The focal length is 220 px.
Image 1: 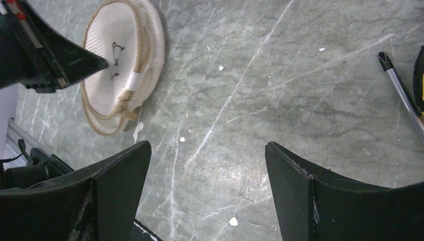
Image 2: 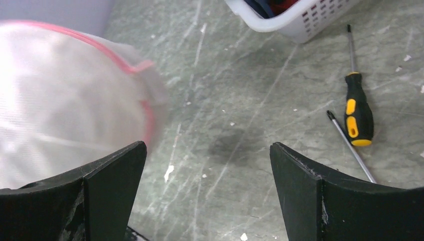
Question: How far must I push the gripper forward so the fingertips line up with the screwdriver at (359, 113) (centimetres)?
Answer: 7.0

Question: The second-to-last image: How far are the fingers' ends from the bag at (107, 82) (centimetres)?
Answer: 23.7

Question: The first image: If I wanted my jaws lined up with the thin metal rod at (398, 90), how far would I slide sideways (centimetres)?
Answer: right by 13.2

